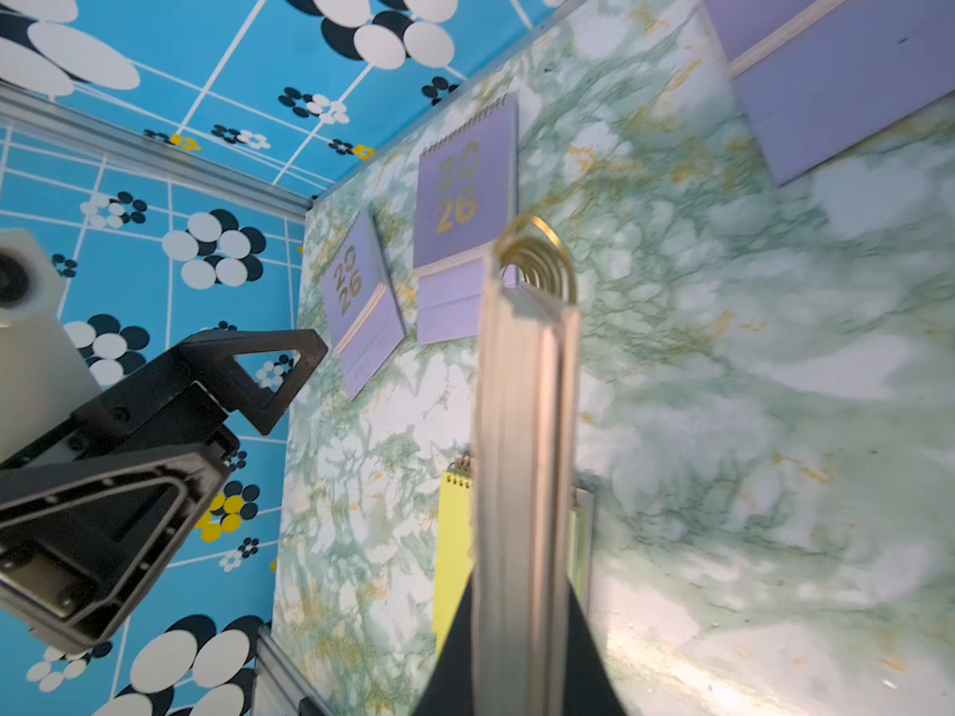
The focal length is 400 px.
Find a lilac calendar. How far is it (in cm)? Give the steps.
Pixel: (467, 168)
Endpoints: (461, 337), (468, 121)
Size in pixels = √((468 - 461)² + (337 - 121)²) = 216 px
Physical size ≈ 21.1 cm
Distance from the camera = focal length · physical size / size in pixels = 400 · 21.1 / 216 = 39.1 cm
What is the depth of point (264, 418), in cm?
24.5
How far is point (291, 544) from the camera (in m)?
0.63
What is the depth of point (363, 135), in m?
0.59
